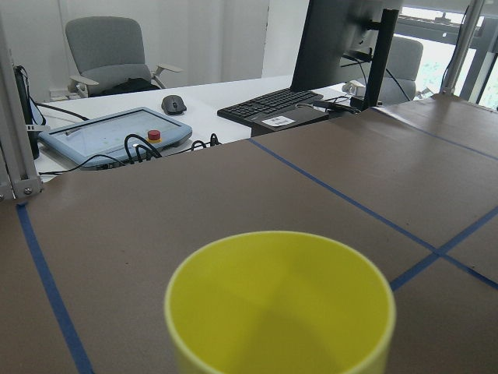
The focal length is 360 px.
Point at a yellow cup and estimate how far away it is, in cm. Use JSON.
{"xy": [265, 301], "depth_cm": 15.8}
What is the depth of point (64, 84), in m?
2.28
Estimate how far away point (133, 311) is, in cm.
34.0
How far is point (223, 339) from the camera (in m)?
0.15
